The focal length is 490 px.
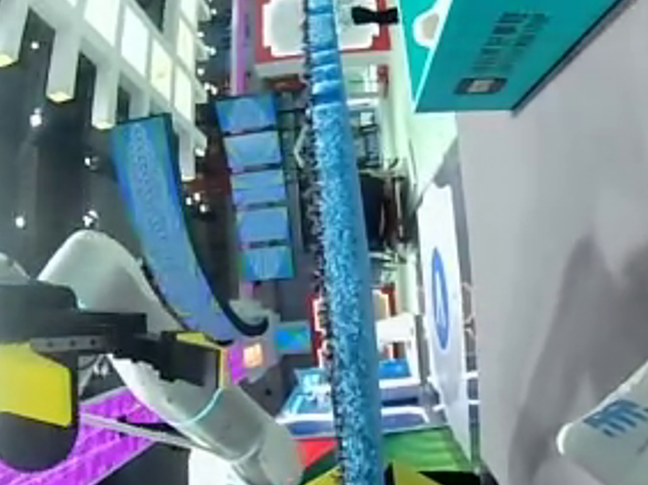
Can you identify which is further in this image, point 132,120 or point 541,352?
point 132,120

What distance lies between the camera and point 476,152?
84.3 centimetres

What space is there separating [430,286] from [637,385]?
588.2 centimetres

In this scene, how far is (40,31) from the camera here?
561.7 centimetres

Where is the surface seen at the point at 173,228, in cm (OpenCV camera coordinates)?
(-234.7, -24.4, 735.8)

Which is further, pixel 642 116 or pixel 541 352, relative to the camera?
pixel 541 352

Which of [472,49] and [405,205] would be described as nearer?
[472,49]

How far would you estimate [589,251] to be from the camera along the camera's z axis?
0.428 metres

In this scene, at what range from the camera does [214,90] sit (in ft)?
27.694

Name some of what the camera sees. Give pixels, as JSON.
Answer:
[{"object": "insole", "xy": [350, 290]}]

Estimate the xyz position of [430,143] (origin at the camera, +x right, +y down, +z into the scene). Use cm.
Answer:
(113.1, -108.0, 509.5)

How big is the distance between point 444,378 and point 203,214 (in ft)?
14.949

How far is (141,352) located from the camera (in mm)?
265

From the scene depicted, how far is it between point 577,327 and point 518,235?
0.721 feet

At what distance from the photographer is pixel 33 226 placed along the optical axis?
18.427 feet

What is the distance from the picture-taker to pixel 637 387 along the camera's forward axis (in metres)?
0.119

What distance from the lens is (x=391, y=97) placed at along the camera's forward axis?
7.475m

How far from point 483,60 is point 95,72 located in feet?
26.180
